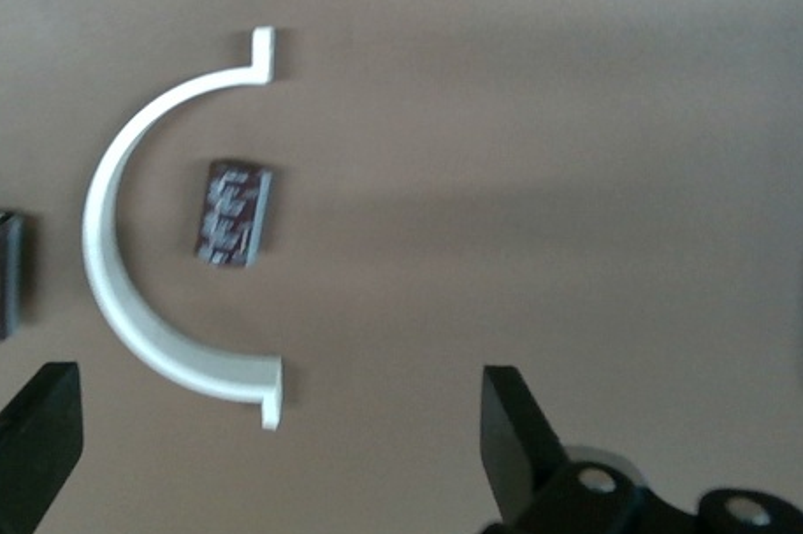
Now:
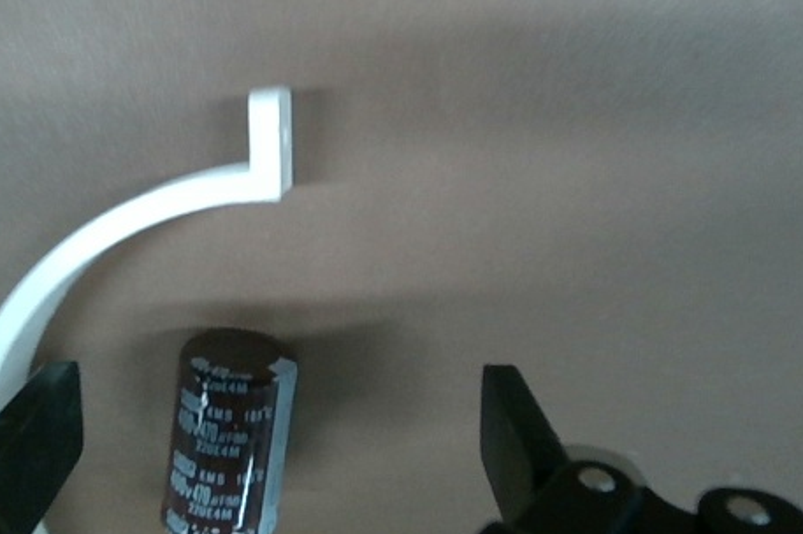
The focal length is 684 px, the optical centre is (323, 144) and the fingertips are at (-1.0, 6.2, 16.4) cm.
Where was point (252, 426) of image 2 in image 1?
[248, 198]
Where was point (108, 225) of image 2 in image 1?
[176, 93]
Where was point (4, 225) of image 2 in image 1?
[110, 97]
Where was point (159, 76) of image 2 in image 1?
[201, 17]
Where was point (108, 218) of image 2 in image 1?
[176, 90]
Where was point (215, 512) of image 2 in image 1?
[226, 243]
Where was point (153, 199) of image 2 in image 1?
[201, 80]
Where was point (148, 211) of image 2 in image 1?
[198, 87]
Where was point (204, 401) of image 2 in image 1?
[222, 186]
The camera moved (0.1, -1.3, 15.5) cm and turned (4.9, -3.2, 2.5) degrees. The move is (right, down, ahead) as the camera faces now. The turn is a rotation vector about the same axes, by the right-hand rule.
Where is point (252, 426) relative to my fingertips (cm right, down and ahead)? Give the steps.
Same point in image 1: (248, 198)
Lens distortion: small
Corrected for the turn = (248, 198) rotated by (-4.9, 3.2, -2.5) degrees = (290, 259)
Parallax in y = 259 - 426 = -167 px
Pixels from centre = 259 - 144 = 115 px
Depth = (focal length * move down - pixels from centre * move ahead) / parallax = (684 * (-1.3) - 115 * 15.5) / (-167) = (-889.2 - 1782.5) / (-167) = -2671.7 / (-167) = 16.0 cm
Right of the camera = (x - centre x) * depth / focal length = (252 - 323) * 16.0 / 684 = -1.7 cm
Down from the camera = (y - centre y) * depth / focal length = (426 - 144) * 16.0 / 684 = 6.6 cm
Offset = (right, down, depth) - fingertips = (-1.7, 6.6, 16.0) - (-1.0, 6.2, 16.4) = (-0.7, 0.4, -0.4) cm
Is that point where the fingertips would close? yes
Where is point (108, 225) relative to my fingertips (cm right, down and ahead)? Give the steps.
Same point in image 1: (176, 93)
Lens distortion: small
Corrected for the turn = (176, 93) rotated by (-4.9, 3.2, -2.5) degrees = (215, 157)
Parallax in x = 215 - 108 = 107 px
Pixels from centre = 215 - 323 = -108 px
Depth = (focal length * move right - pixels from centre * move ahead) / parallax = (684 * 0.1 - (-108) * 15.5) / 107 = (68.4 - (-1674)) / 107 = 1742.4 / 107 = 16.3 cm
Right of the camera = (x - centre x) * depth / focal length = (108 - 323) * 16.3 / 684 = -5.1 cm
Down from the camera = (y - centre y) * depth / focal length = (225 - 144) * 16.3 / 684 = 1.9 cm
Offset = (right, down, depth) - fingertips = (-5.1, 1.9, 16.3) - (-1.0, 6.2, 16.4) = (-4.1, -4.3, -0.1) cm
Is that point where the fingertips would close? no
